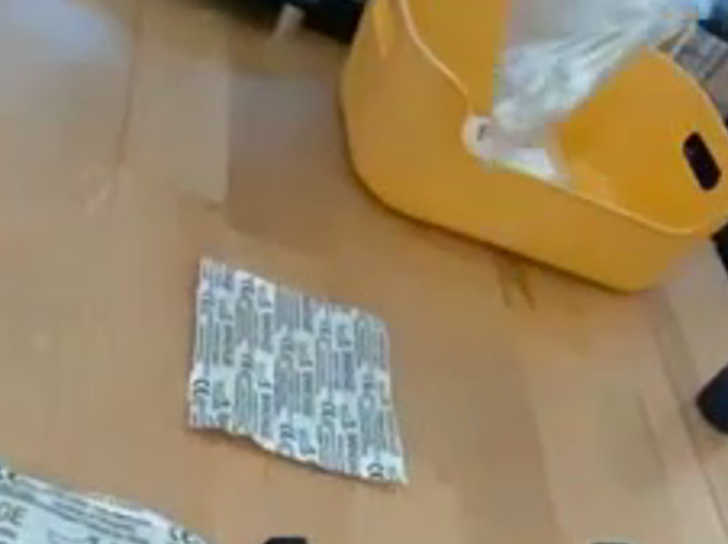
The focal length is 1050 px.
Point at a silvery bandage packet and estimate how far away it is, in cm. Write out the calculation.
Location: (291, 387)
Edge pixels: (199, 342), (395, 407)
Apparent size = √((395 − 199)² + (407 − 342)²) = 206 px
True size ≈ 7.9 cm
Depth = focal length × true size / apparent size = 1050 × 7.9 / 206 = 40.3 cm
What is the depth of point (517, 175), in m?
0.476
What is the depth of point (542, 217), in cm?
49.7
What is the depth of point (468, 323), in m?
0.468
